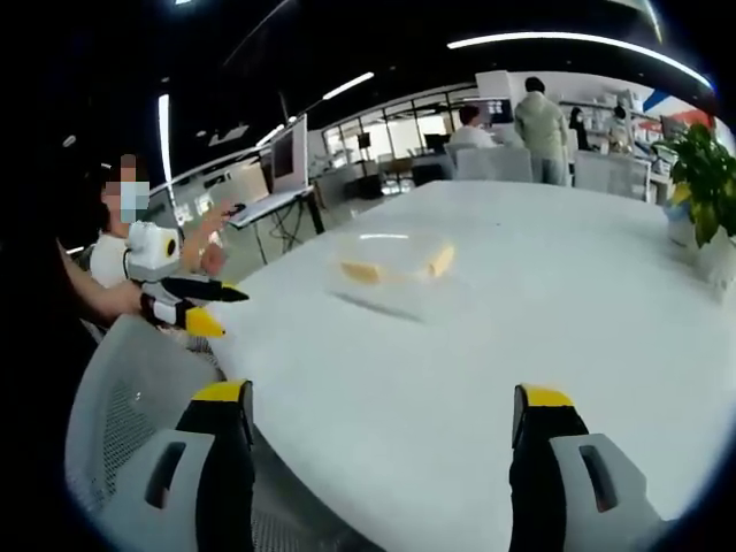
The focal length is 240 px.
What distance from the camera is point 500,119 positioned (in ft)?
8.180

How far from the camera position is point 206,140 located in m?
3.755

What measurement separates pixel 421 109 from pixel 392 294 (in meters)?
5.932

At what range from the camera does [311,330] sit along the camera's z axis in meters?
0.339

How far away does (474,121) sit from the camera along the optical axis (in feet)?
6.493

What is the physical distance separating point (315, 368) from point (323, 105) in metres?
6.515

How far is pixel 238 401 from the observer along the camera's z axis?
0.255ft

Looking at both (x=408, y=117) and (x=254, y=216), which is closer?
(x=254, y=216)

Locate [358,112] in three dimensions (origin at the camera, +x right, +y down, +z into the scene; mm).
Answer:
(-484, -4092, 4930)

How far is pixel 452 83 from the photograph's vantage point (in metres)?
4.176

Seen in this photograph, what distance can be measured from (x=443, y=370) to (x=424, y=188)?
101.7cm

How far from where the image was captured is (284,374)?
27.3 cm

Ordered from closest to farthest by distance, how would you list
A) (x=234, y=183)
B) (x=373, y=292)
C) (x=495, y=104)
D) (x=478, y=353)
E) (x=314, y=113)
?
(x=478, y=353), (x=373, y=292), (x=495, y=104), (x=234, y=183), (x=314, y=113)

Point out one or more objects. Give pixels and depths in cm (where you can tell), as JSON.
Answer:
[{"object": "mesh chair", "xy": [138, 391]}, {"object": "monitor", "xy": [288, 150], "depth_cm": 73.7}]

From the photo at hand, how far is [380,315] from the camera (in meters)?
0.337

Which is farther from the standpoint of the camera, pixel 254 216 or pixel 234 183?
pixel 234 183

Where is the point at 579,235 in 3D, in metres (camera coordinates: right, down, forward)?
(0.449, -0.100, 0.402)

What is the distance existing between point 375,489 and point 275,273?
528 mm
